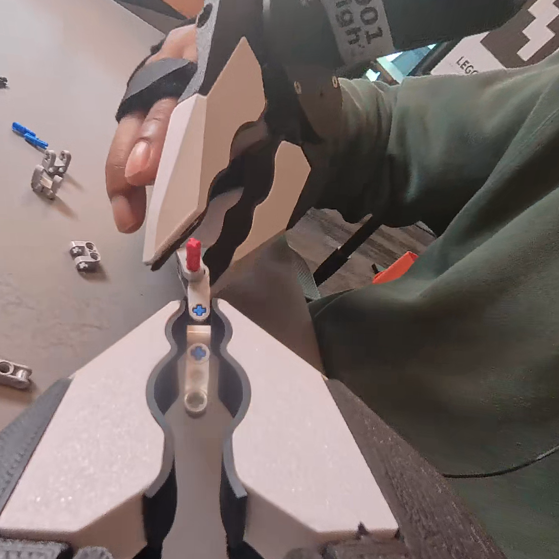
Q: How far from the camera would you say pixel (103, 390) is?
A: 83 mm
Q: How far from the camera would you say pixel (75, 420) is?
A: 74 mm
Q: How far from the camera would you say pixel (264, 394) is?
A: 90 mm
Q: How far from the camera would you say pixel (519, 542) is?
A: 211 mm
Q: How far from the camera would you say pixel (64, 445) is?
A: 68 mm
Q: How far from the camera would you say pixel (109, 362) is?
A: 93 mm
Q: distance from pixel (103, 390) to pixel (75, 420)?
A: 10 mm
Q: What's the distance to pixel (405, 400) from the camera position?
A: 280 mm
